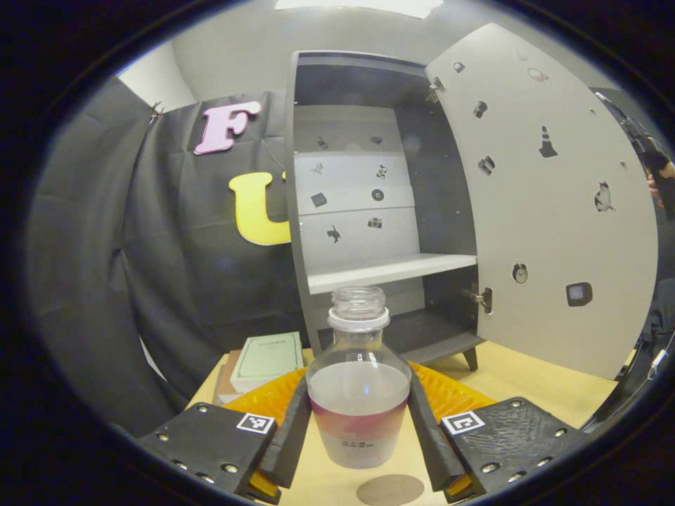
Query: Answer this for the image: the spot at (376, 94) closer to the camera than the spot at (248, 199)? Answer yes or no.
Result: Yes.
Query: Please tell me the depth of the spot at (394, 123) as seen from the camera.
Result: About 68.5 centimetres from the camera.
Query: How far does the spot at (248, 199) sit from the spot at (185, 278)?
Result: Just about 41.5 centimetres.
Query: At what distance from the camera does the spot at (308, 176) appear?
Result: 64.0 centimetres.
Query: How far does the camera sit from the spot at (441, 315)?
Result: Estimated at 58.6 centimetres.
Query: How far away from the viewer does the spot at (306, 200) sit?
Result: Somewhere near 63.8 centimetres.
